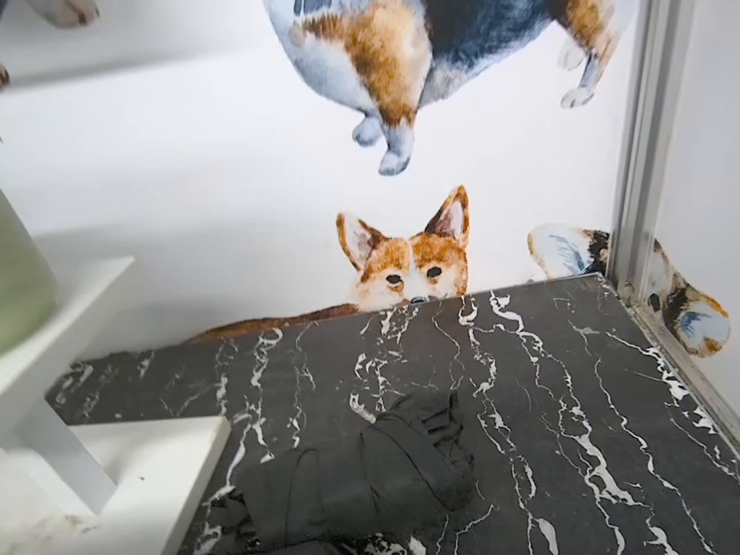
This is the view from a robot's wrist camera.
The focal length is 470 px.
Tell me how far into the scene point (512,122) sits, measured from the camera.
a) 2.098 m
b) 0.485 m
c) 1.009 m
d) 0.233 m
b

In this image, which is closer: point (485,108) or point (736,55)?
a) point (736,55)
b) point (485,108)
a

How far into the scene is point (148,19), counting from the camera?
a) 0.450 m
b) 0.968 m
a

